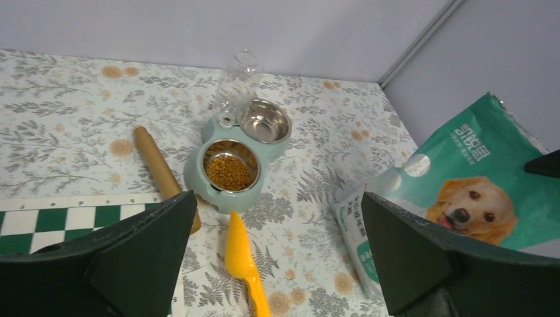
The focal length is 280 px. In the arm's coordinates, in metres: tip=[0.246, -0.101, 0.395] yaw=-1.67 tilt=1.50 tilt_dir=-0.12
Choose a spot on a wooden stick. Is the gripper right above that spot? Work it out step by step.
Wooden stick: pixel (166, 181)
Where the gripper would land: (183, 306)
Offset right in the image ≈ -0.071 m
Offset up in the image ≈ 0.191 m
Image right, in the arm's axes = (cos(yaw), sin(yaw)) = (cos(-1.67), sin(-1.67)) = (-0.099, -0.995)
Image up, in the arm's axes = (-sin(yaw), cos(yaw)) = (0.995, -0.099)
Move = offset right × image right + offset up × image up = -0.071 × (-0.099, -0.995) + 0.191 × (0.995, -0.099) = (0.197, 0.052) m
Goal = tip + move = (0.246, -0.101) + (0.197, 0.052) = (0.443, -0.049) m
Distance to move = √(0.197² + 0.052²) = 0.204 m
Lined up (within 0.02 m)? 0.204 ≥ 0.02, so no
